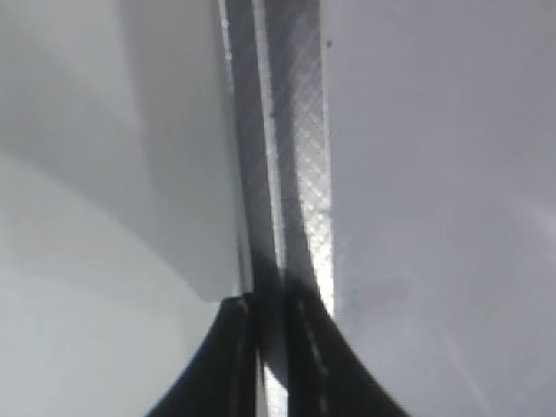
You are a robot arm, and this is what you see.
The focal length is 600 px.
Input: Camera-to-spot at 555,272 range?
(a) 11.7 centimeters
(b) 7.7 centimeters
(c) 5.0 centimeters
(d) 17.8 centimeters
Output: (d) 17.8 centimeters
Input: what is distance of the spot at 7,358 to the camera
(a) 15.4 centimeters
(b) 27.9 centimeters
Output: (a) 15.4 centimeters
Input: Checking: how far is the spot at 263,249 from my camera right now?
(a) 13.7 centimeters
(b) 6.8 centimeters
(c) 3.4 centimeters
Output: (a) 13.7 centimeters
Input: Is the spot at 386,359 or is the spot at 162,127 the farther one from the camera?
(a) the spot at 162,127
(b) the spot at 386,359
Output: (b) the spot at 386,359
Input: distance camera the spot at 211,39
(a) 12.5 centimeters
(b) 23.3 centimeters
(c) 6.7 centimeters
Output: (a) 12.5 centimeters
Input: Please tell me the depth of the spot at 101,43 as seen from the camera.
(a) 24.2 centimeters
(b) 12.0 centimeters
Output: (b) 12.0 centimeters
Input: Please determine how far apart the spot at 386,359 and the spot at 101,43 are.
(a) 11.9 centimeters
(b) 21.2 centimeters
Output: (a) 11.9 centimeters
